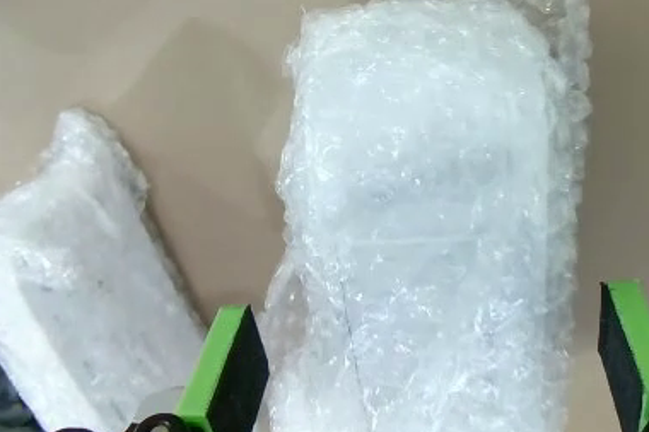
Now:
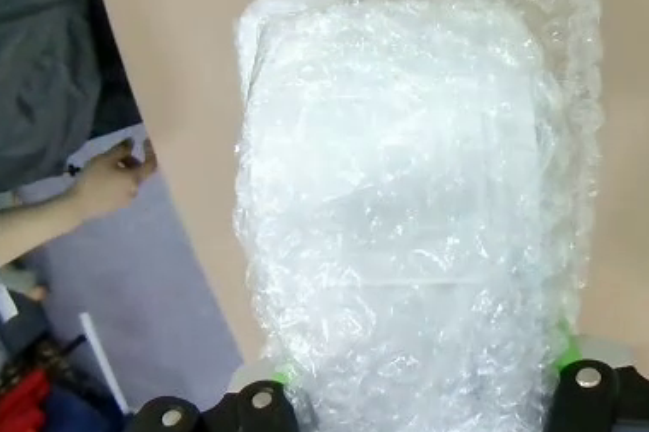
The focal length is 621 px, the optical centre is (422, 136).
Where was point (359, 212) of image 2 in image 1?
moved
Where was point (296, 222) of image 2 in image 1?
moved
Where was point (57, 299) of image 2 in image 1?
out of view
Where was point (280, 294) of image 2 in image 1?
moved
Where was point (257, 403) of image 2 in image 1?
on the gripper
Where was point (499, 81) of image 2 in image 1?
moved
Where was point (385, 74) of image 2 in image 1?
moved
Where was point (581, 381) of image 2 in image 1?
on the gripper
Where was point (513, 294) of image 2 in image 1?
moved
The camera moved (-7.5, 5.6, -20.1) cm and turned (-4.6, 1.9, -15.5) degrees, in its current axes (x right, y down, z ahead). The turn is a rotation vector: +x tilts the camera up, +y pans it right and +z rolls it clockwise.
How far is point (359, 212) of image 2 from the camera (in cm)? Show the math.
In image 1: it moved, so can't triangulate
Depth ~ 9.6 cm
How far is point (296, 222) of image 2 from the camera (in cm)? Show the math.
In image 1: it moved, so can't triangulate
Depth ~ 9.9 cm
